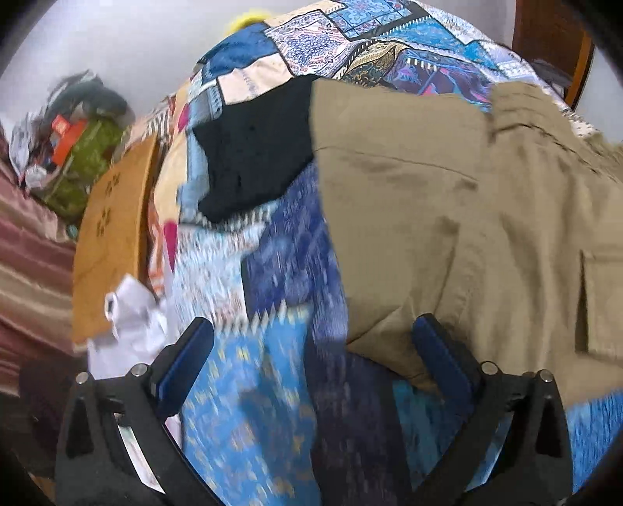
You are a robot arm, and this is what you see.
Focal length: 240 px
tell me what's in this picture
a black gripper is over a bed with a mostly blue patchwork cover, where khaki clothing and a black piece of fabric are lying, with a wooden board and some bags off to the left.

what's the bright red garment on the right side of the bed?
it's khaki, not red

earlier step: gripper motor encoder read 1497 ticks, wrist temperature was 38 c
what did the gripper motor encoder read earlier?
the gripper motor encoder read 1497 ticks.

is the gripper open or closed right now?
it's open

Estimate the camera's range to the black garment near x=253, y=152. I need it in centimeters.
31.7 cm

